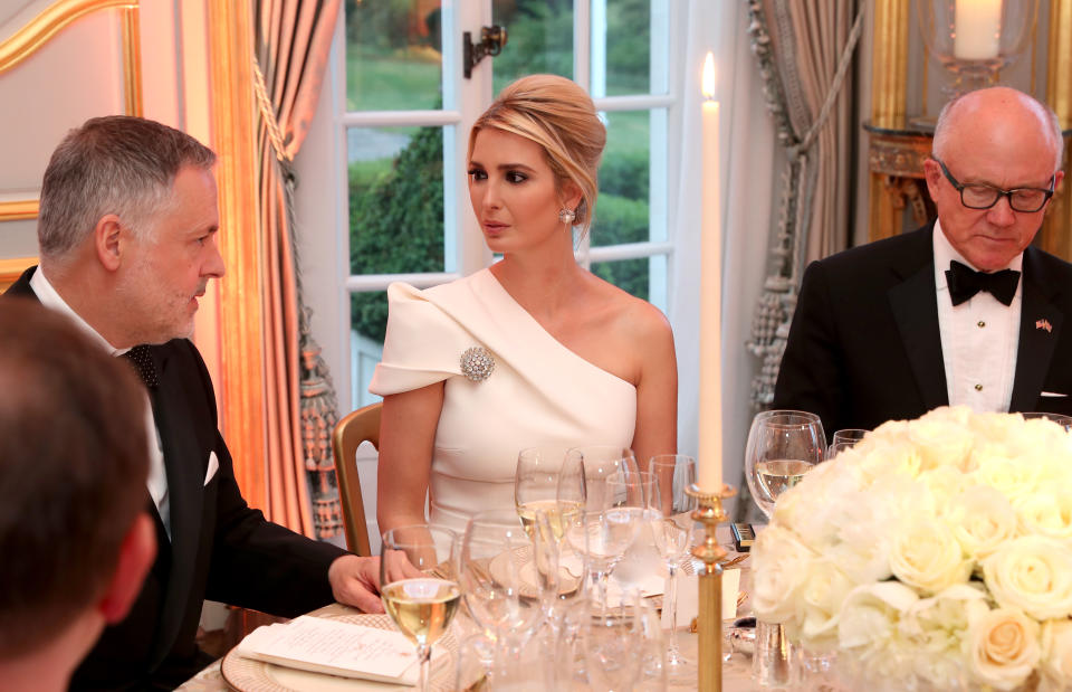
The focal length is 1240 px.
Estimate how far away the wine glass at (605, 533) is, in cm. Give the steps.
Endpoints: (622, 460), (611, 606)
True span ≈ 18.2 cm
Apparent span = √((622 − 611)² + (606 − 460)²) = 146 px
Distance = focal length × true span ÷ apparent span = 1240 × 18.2 ÷ 146 = 154.6 cm
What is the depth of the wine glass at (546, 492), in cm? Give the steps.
Endpoints: (555, 445), (555, 537)
True span ≈ 12.6 cm
Apparent span = 537 − 445 = 92 px
Distance = focal length × true span ÷ apparent span = 1240 × 12.6 ÷ 92 = 169.8 cm
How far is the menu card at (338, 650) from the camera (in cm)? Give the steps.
Endpoints: (242, 640), (418, 669)
True span ≈ 23.1 cm
Apparent span = √((418 − 242)² + (669 − 640)²) = 178 px
Distance = focal length × true span ÷ apparent span = 1240 × 23.1 ÷ 178 = 160.9 cm
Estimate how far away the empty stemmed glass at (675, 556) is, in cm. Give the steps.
Endpoints: (670, 454), (670, 670)
True span ≈ 28.0 cm
Apparent span = 670 − 454 = 216 px
Distance = focal length × true span ÷ apparent span = 1240 × 28.0 ÷ 216 = 160.7 cm
